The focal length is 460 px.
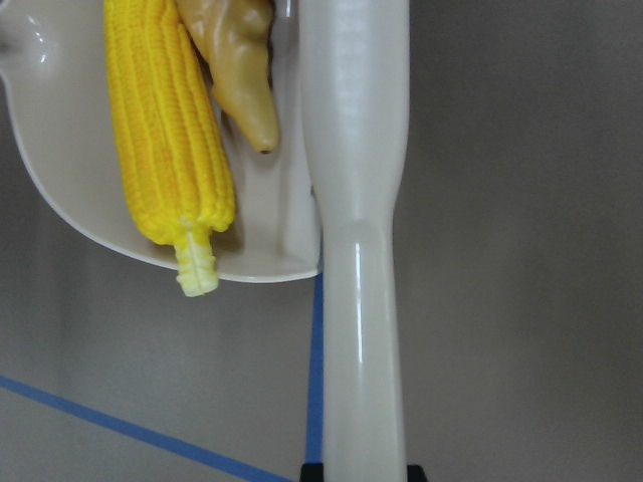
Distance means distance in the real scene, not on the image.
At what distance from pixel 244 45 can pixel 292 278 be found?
11.8cm

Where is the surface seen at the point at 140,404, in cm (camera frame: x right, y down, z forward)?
(-12.4, 11.2, 31.4)

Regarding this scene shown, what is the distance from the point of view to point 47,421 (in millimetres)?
360

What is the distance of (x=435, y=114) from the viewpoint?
217mm

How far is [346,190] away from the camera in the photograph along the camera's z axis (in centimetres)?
12.9

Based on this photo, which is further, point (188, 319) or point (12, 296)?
point (12, 296)

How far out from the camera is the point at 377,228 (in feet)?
0.423

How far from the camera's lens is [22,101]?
25.0 centimetres

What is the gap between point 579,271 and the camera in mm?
196

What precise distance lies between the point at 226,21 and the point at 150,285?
16.9cm

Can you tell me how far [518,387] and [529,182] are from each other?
0.302 ft

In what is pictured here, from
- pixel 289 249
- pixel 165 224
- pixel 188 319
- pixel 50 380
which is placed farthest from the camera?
pixel 50 380

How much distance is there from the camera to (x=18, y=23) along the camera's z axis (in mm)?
247

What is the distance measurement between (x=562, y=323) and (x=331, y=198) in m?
0.131

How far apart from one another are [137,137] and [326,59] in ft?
0.423

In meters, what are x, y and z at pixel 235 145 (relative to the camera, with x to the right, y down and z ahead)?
(-0.048, -0.052, 0.254)

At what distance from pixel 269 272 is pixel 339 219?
0.354 ft

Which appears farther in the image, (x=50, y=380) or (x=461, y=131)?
(x=50, y=380)

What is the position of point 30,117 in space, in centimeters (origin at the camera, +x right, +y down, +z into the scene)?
(-15.9, -6.6, 25.2)

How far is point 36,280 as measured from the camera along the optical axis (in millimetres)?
355

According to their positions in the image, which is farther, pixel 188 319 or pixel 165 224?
pixel 188 319

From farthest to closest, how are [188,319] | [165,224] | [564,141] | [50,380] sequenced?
1. [50,380]
2. [188,319]
3. [165,224]
4. [564,141]

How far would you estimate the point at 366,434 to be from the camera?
0.120 metres
